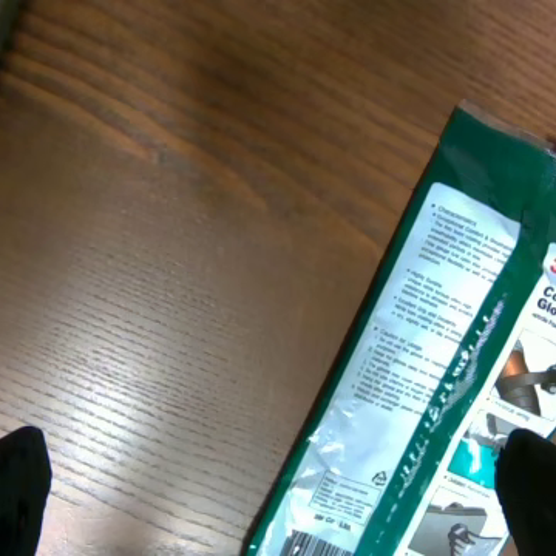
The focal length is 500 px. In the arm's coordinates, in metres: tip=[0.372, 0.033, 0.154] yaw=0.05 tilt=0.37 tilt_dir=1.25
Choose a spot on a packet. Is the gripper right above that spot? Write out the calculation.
Packet: pixel (524, 247)
Going straight down, the gripper lands at: (223, 310)
Error right in the picture ≈ 0.152 m
Error up in the picture ≈ 0.033 m
Picture right, in the arm's axes = (cos(yaw), sin(yaw)) = (cos(0.05), sin(0.05)) = (0.999, 0.050)
Picture up, in the arm's axes = (-sin(yaw), cos(yaw)) = (-0.050, 0.999)
Move = error right · picture right + error up · picture up = 0.152 · (0.999, 0.050) + 0.033 · (-0.050, 0.999) = (0.150, 0.041) m
New position = tip + move = (0.372, 0.033) + (0.150, 0.041) = (0.522, 0.074) m
Length of the move = √(0.150² + 0.041²) = 0.156 m
Lined up (within 0.02 m)? 0.156 ≥ 0.02, so no
